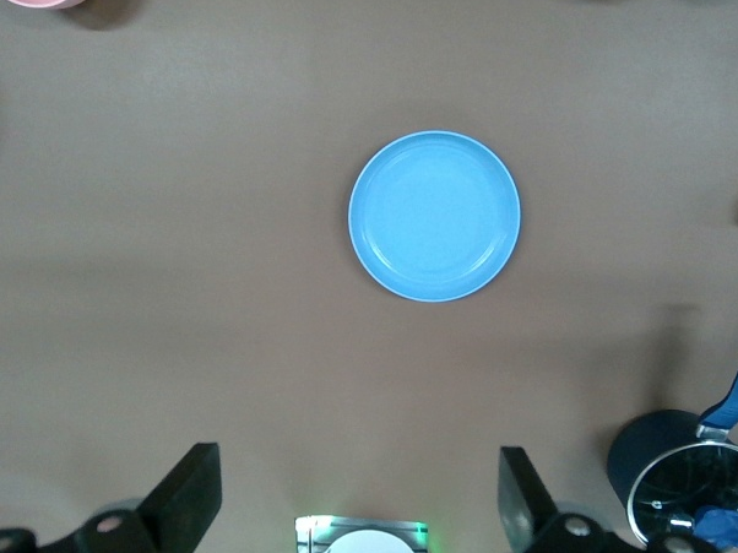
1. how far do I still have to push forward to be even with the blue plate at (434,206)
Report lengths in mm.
406
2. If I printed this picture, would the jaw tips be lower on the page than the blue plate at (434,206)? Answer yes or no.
Yes.
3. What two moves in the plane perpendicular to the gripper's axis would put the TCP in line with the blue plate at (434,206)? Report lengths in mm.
right: 60, then up: 105
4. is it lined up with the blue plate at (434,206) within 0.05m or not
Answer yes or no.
No.
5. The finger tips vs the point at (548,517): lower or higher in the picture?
Higher.
